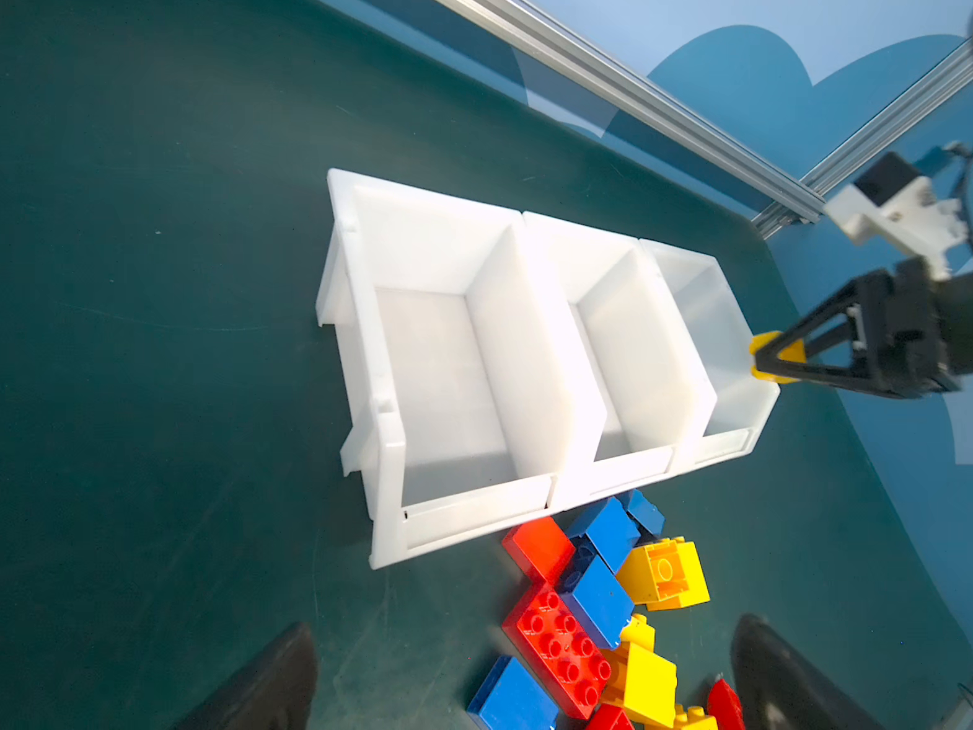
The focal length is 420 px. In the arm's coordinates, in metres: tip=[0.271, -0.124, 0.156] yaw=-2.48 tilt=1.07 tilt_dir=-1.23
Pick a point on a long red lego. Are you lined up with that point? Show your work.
Long red lego: at (540, 627)
Going straight down, the gripper lands at: (366, 639)
Error right in the image ≈ 0.089 m
Error up in the image ≈ 0.005 m
Image right, in the arm's axes = (cos(yaw), sin(yaw)) = (cos(-2.48), sin(-2.48)) = (-0.789, -0.614)
Image up, in the arm's axes = (-sin(yaw), cos(yaw)) = (0.614, -0.789)
Move = error right × image right + error up × image up = 0.089 × (-0.789, -0.614) + 0.005 × (0.614, -0.789) = (-0.067, -0.059) m
New position = tip + move = (0.271, -0.124) + (-0.067, -0.059) = (0.204, -0.183) m
Length of the move = √((-0.067)² + (-0.059)²) = 0.089 m
Lined up (within 0.02 m)? 0.089 ≥ 0.02, so no
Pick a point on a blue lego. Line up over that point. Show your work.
Blue lego: at (598, 601)
Going straight down, the gripper lands at: (366, 639)
Error right in the image ≈ 0.124 m
Error up in the image ≈ 0.018 m
Image right, in the arm's axes = (cos(yaw), sin(yaw)) = (cos(-2.48), sin(-2.48)) = (-0.789, -0.614)
Image up, in the arm's axes = (-sin(yaw), cos(yaw)) = (0.614, -0.789)
Move = error right × image right + error up × image up = 0.124 × (-0.789, -0.614) + 0.018 × (0.614, -0.789) = (-0.087, -0.090) m
New position = tip + move = (0.271, -0.124) + (-0.087, -0.090) = (0.184, -0.214) m
Length of the move = √((-0.087)² + (-0.090)²) = 0.125 m
Lined up before moving (within 0.02 m)? 0.125 ≥ 0.02, so no
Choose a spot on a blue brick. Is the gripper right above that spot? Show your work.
Blue brick: at (602, 526)
Going straight down, the gripper lands at: (366, 639)
Error right in the image ≈ 0.132 m
Error up in the image ≈ 0.058 m
Image right, in the arm's axes = (cos(yaw), sin(yaw)) = (cos(-2.48), sin(-2.48)) = (-0.789, -0.614)
Image up, in the arm's axes = (-sin(yaw), cos(yaw)) = (0.614, -0.789)
Move = error right × image right + error up × image up = 0.132 × (-0.789, -0.614) + 0.058 × (0.614, -0.789) = (-0.069, -0.127) m
New position = tip + move = (0.271, -0.124) + (-0.069, -0.127) = (0.202, -0.251) m
Length of the move = √((-0.069)² + (-0.127)²) = 0.145 m
Lined up (within 0.02 m)? 0.145 ≥ 0.02, so no
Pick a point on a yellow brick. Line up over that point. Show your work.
Yellow brick: at (639, 689)
Going straight down, the gripper lands at: (366, 639)
Error right in the image ≈ 0.150 m
Error up in the image ≈ -0.024 m
Image right, in the arm's axes = (cos(yaw), sin(yaw)) = (cos(-2.48), sin(-2.48)) = (-0.789, -0.614)
Image up, in the arm's axes = (-sin(yaw), cos(yaw)) = (0.614, -0.789)
Move = error right × image right + error up × image up = 0.150 × (-0.789, -0.614) + (-0.024) × (0.614, -0.789) = (-0.133, -0.073) m
New position = tip + move = (0.271, -0.124) + (-0.133, -0.073) = (0.138, -0.197) m
Length of the move = √((-0.133)² + (-0.073)²) = 0.152 m
Lined up before moving (within 0.02 m)? 0.152 ≥ 0.02, so no
